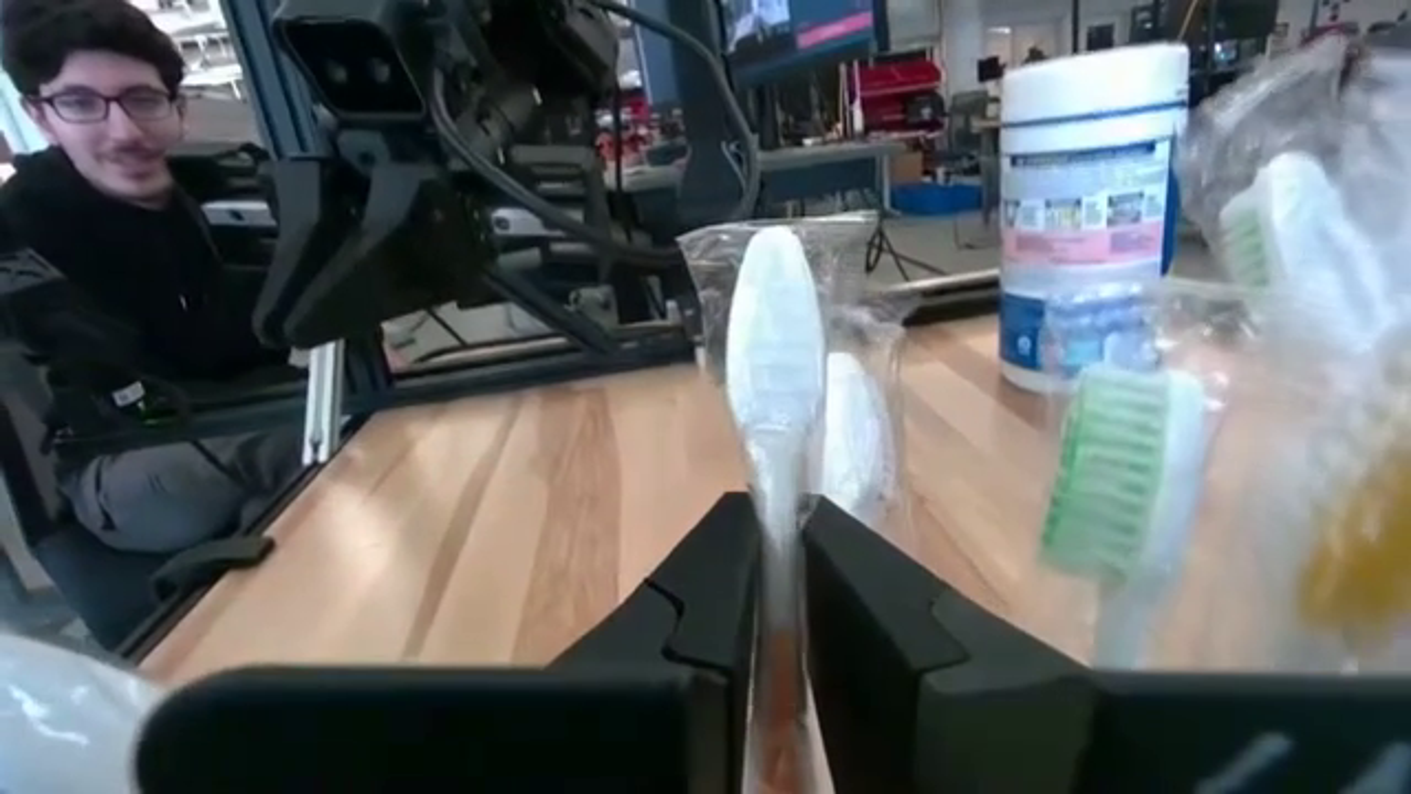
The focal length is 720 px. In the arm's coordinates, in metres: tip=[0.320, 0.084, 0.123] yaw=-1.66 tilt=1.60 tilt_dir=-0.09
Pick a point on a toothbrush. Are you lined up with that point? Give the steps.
Toothbrush: pixel (777, 349)
Going straight down, the gripper lands at: (774, 522)
Offset right in the image ~ 0.004 m
Offset up in the image ~ 0.007 m
Image right, in the arm's axes = (cos(yaw), sin(yaw)) = (cos(-1.66), sin(-1.66)) = (-0.089, -0.996)
Image up, in the arm's axes = (-sin(yaw), cos(yaw)) = (0.996, -0.089)
Move = offset right * image right + offset up * image up = 0.004 * (-0.089, -0.996) + 0.007 * (0.996, -0.089) = (0.007, -0.005) m
Target = tip + move = (0.320, 0.084) + (0.007, -0.005) = (0.327, 0.079) m
Length of the move = sqrt(0.007**2 + (-0.005)**2) = 0.009 m
Lined up (within 0.02 m)? 0.009 < 0.02, so yes
